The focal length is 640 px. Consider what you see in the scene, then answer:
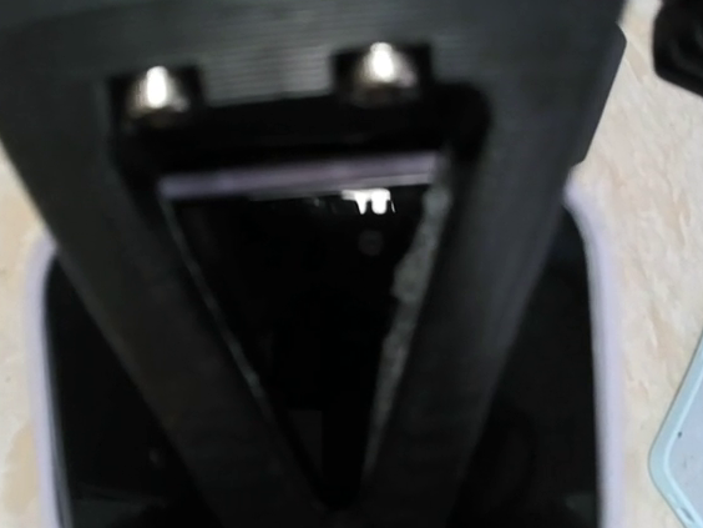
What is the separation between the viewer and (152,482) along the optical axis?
3.15 inches

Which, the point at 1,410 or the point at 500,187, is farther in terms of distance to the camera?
the point at 1,410

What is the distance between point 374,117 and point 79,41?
30mm

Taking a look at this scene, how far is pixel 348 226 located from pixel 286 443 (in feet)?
0.088

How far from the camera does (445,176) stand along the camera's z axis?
0.069 meters

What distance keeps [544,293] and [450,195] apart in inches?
0.81

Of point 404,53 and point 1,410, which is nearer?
point 404,53

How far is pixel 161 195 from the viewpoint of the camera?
72 millimetres

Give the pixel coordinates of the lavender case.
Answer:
(603, 346)

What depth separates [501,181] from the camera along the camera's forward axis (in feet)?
0.201

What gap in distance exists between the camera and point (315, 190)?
75mm

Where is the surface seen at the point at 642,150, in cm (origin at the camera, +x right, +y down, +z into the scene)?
(18.7, -7.3, 38.6)

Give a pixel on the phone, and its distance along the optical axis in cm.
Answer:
(85, 458), 7.7 cm

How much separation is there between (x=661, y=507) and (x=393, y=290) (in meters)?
0.295

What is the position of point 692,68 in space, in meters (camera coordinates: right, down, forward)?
(0.053, -0.031, 0.090)

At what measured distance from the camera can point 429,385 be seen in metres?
0.066

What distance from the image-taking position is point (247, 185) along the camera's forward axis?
0.074 m

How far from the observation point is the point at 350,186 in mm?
75
